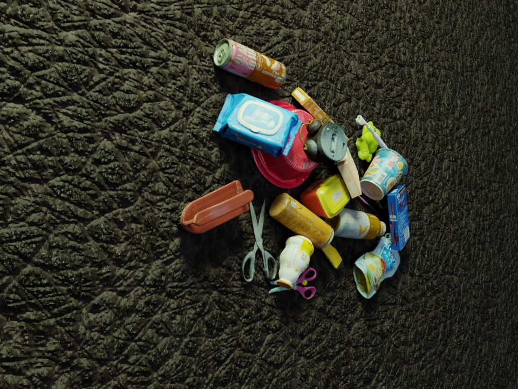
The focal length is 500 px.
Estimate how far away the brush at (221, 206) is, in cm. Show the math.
Edge pixels: (181, 225), (251, 190)
Actual size parallel to the image plane ≈ 14.2 cm
Size in pixels = √((251 − 181)² + (225 − 190)²) = 78 px
Depth = focal length × actual size / size in pixels = 500 × 14.2 / 78 = 91.0 cm
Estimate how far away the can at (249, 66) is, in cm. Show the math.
Edge pixels: (215, 47), (285, 79)
Actual size parallel to the image plane ≈ 15.5 cm
Size in pixels = √((285 − 215)² + (79 − 47)²) = 77 px
Depth = focal length × actual size / size in pixels = 500 × 15.5 / 77 = 100.6 cm
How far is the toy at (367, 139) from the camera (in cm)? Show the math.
Edge pixels: (376, 128), (360, 159)
Actual size parallel to the image plane ≈ 9.2 cm
Size in pixels = √((376 − 360)² + (159 − 128)²) = 35 px
Depth = focal length × actual size / size in pixels = 500 × 9.2 / 35 = 131.4 cm
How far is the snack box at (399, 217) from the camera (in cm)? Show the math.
Edge pixels: (395, 185), (401, 249)
Actual size parallel to the image plane ≈ 16.9 cm
Size in pixels = √((401 − 395)² + (249 − 185)²) = 64 px
Depth = focal length × actual size / size in pixels = 500 × 16.9 / 64 = 132.0 cm
